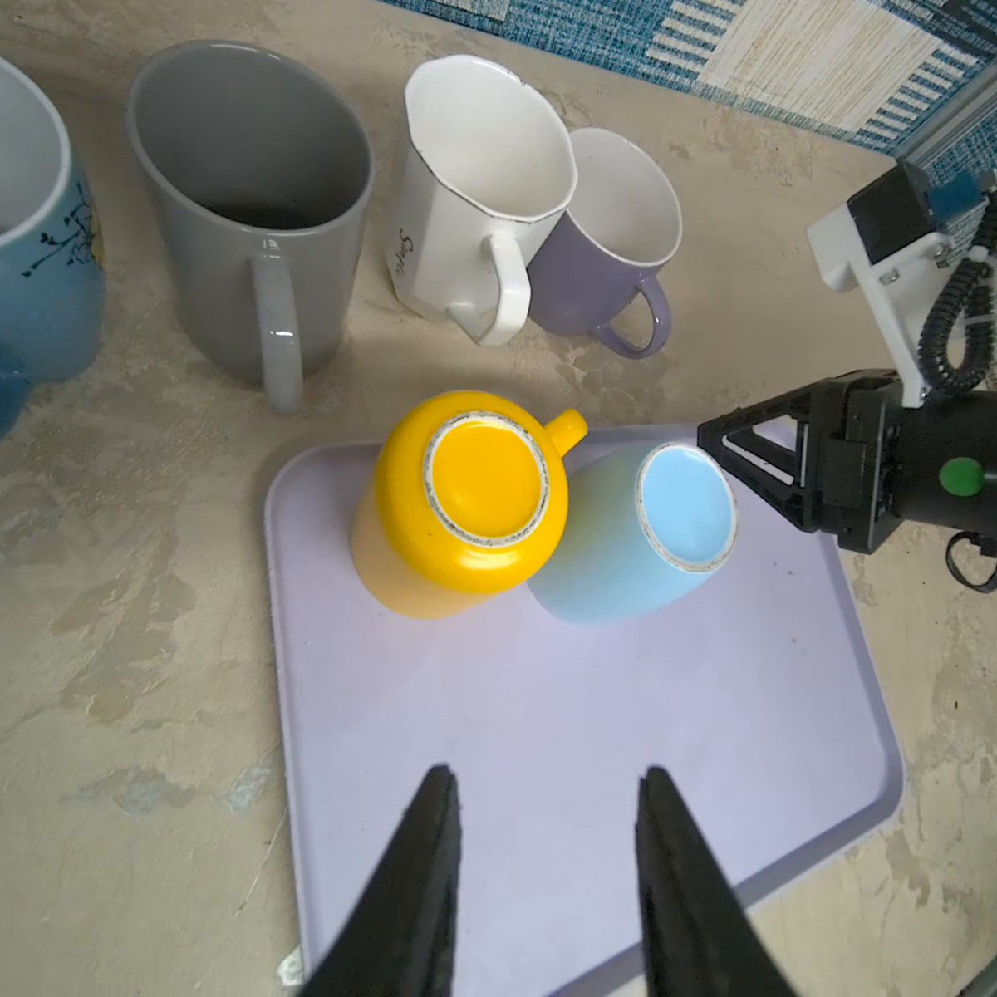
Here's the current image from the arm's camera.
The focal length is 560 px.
> Does the light-blue ceramic mug at (651,521) lie left or right of the jaws? Use a full sentence.
For alignment with the light-blue ceramic mug at (651,521), the direction of travel is right.
> Closer to the TCP: the yellow mug at (458,531) or the white mug at (491,164)? Use a full sentence.
Comparing distances from the fingertips to the yellow mug at (458,531) and to the white mug at (491,164), the shorter one belongs to the yellow mug.
> Is the lilac mug at (601,257) within a radius of 5 inches around the gripper fingertips? Return a boolean.
False
> remaining end effector advance to the light-blue ceramic mug at (651,521)? Roughly is fine. Use a full sentence.
The approach-axis offset between the TCP and the light-blue ceramic mug at (651,521) is 6 inches.
